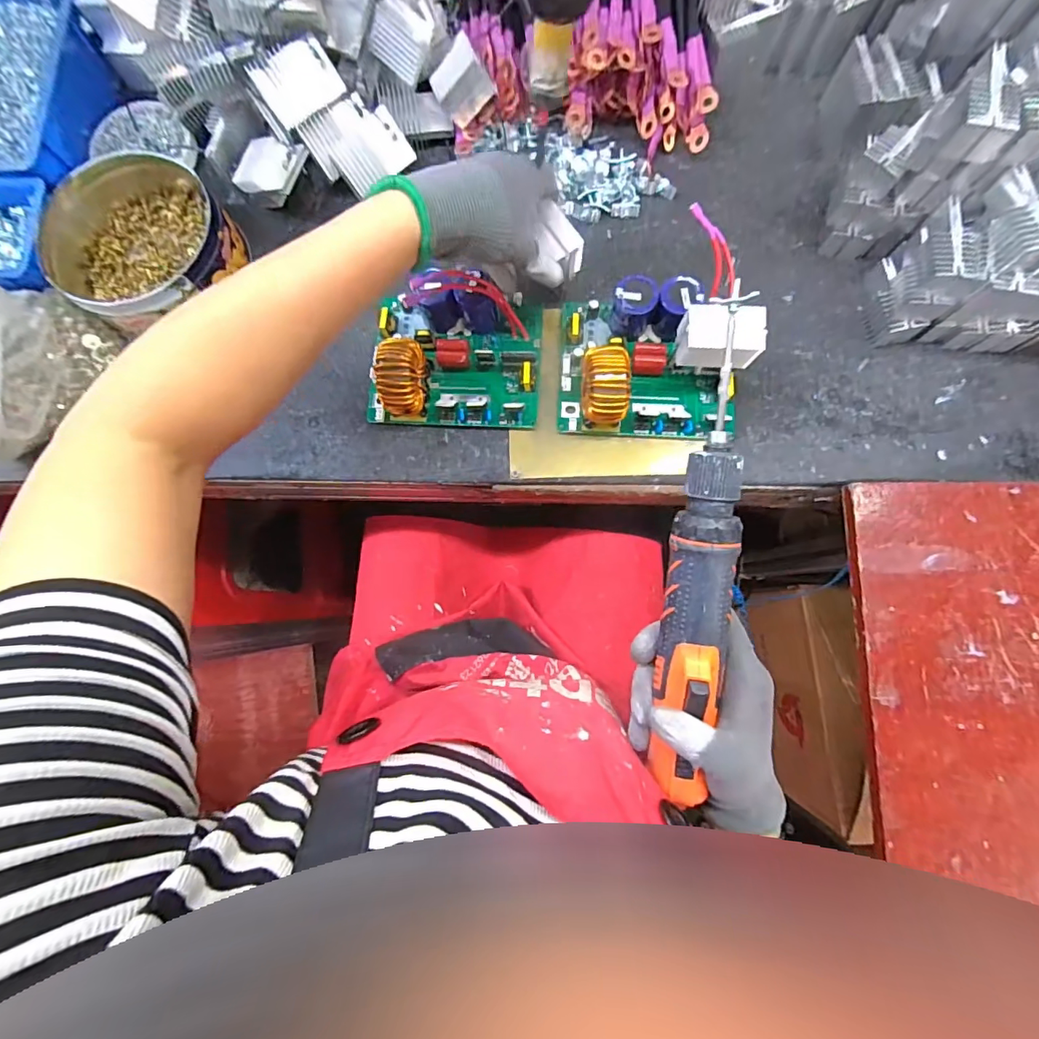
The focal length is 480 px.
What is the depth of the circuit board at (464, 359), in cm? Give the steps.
Endpoints: (370, 359), (538, 359)
Actual span ≈ 14.0 cm
Span in the image = 538 - 370 = 168 px
Distance = focal length × actual span / span in the image = 480 × 14.0 / 168 = 40.0 cm
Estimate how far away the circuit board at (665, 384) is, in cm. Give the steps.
Endpoints: (562, 348), (766, 348)
Actual span ≈ 16.5 cm
Span in the image = 766 - 562 = 204 px
Distance = focal length × actual span / span in the image = 480 × 16.5 / 204 = 38.8 cm
